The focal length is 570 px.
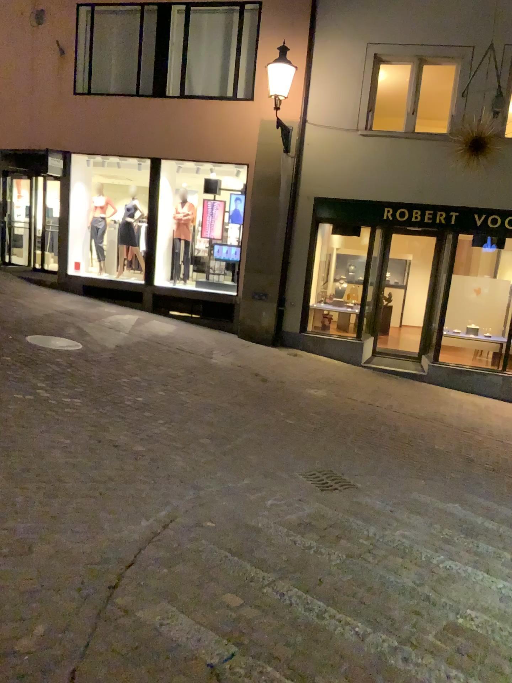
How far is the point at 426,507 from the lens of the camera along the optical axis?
14.9 ft

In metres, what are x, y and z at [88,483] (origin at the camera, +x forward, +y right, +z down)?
(3.64, -1.07, 0.95)

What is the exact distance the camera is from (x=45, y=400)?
16.3 feet

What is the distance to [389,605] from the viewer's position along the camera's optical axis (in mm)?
2764

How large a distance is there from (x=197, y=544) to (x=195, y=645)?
967mm

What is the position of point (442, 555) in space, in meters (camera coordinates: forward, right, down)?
(3.58, 1.18, 1.39)

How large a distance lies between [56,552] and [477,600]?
2179 mm

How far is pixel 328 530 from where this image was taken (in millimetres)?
3646

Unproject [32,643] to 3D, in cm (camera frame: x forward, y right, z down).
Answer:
(206, -81, 112)

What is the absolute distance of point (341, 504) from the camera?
4230mm

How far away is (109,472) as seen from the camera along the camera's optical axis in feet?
12.8

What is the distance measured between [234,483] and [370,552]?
1223 millimetres

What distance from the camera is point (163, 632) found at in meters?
2.20

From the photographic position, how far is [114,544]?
2920mm

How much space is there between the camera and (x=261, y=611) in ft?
8.16
